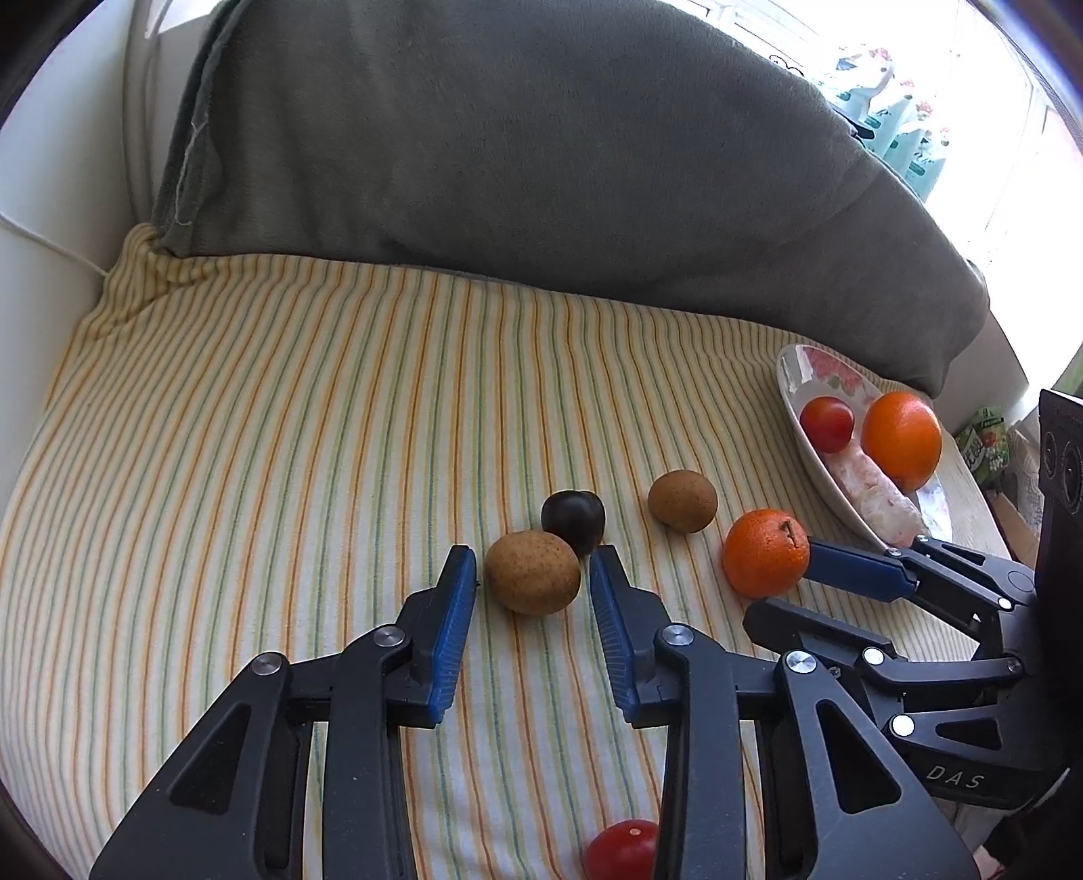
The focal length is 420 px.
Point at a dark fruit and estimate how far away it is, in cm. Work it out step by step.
Position in the image: (573, 514)
Edge pixels: (549, 496), (602, 537)
Size in pixels = √((602 - 549)² + (537 - 496)²) = 67 px
True size ≈ 2.3 cm
Depth = focal length · true size / size in pixels = 420 · 2.3 / 67 = 14.4 cm
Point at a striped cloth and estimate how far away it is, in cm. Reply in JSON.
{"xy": [264, 450], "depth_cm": 13.5}
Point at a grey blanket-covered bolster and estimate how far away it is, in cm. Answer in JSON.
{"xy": [600, 147], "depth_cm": 16.9}
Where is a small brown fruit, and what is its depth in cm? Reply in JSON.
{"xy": [532, 573], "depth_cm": 11.5}
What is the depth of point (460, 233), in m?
0.209
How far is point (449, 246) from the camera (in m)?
0.216
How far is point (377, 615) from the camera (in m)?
0.112
